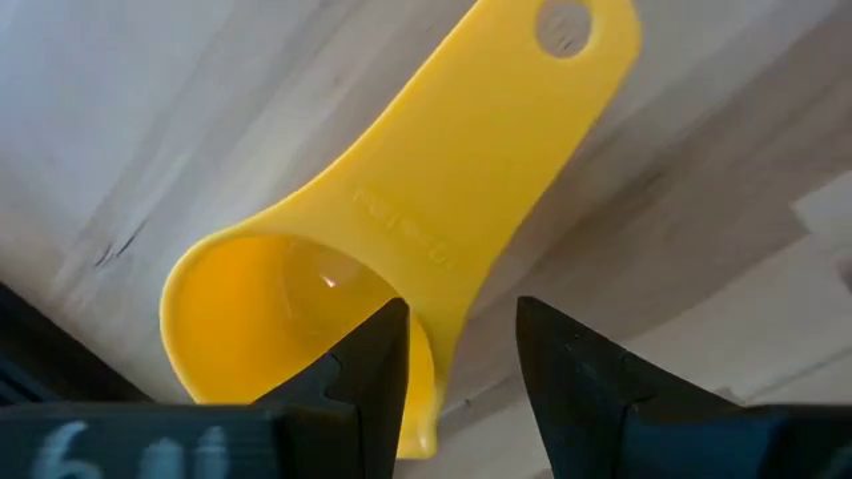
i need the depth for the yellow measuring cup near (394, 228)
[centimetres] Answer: Approximately 8.5 centimeters
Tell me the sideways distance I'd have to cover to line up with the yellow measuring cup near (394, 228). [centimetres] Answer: Left 1.7 centimeters
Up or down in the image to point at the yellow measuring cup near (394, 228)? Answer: Up
